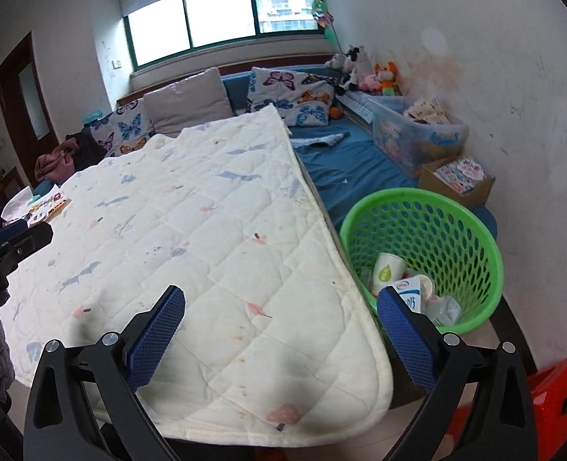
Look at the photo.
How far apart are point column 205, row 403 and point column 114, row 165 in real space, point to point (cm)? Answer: 67.9 cm.
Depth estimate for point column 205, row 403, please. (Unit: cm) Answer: 15.4 cm.
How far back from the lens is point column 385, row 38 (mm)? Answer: 1015 mm.
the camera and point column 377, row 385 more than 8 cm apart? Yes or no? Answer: Yes.
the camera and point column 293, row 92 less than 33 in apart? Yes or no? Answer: No.
